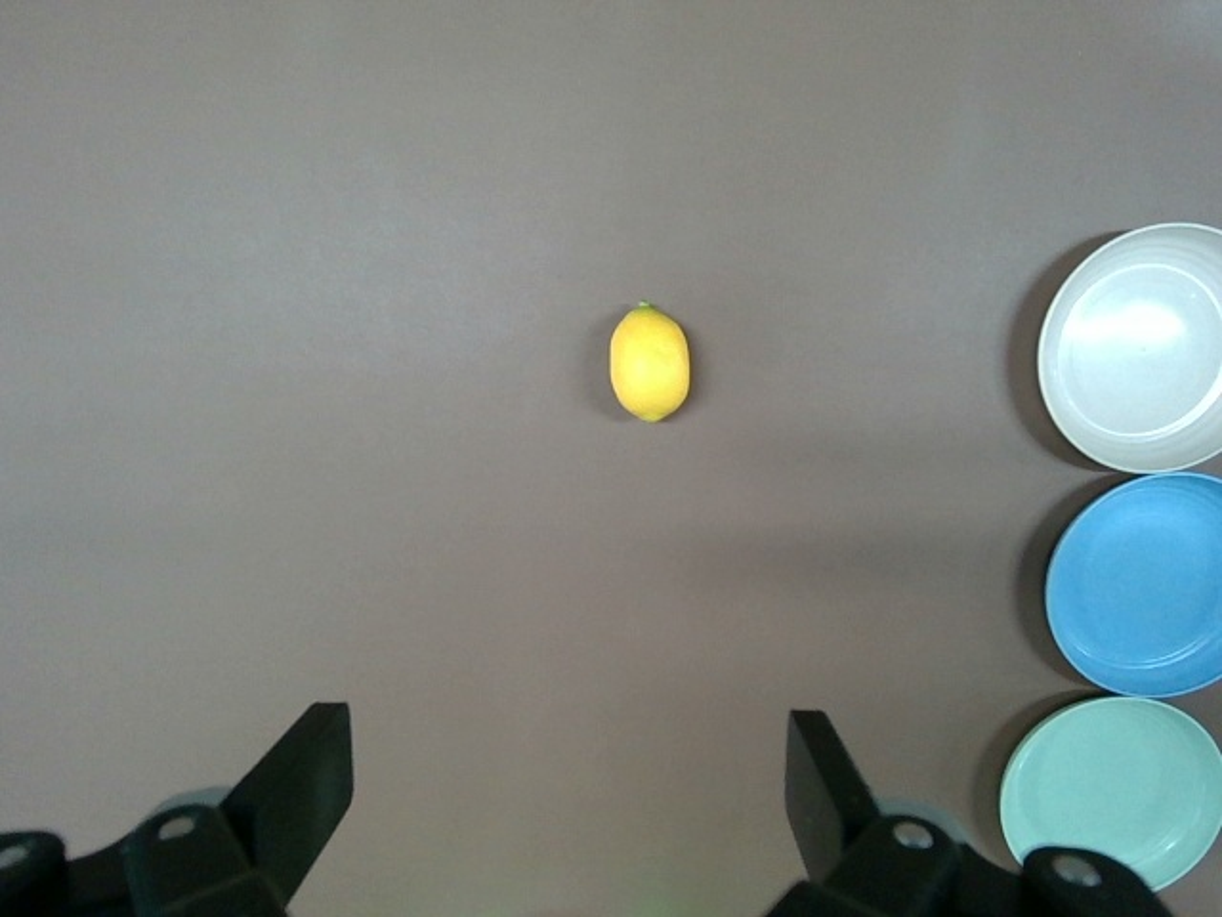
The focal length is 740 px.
> width of the lemon?
Options: 0.060 m | 0.032 m
0.060 m
> What's the depth of the mint green plate at (1117, 774) in this frame?
Options: 0.664 m | 0.256 m | 1.069 m | 0.412 m
0.664 m
> What is the depth value of the blue plate at (1135, 572)?
Options: 0.332 m | 1.218 m | 0.636 m
0.636 m
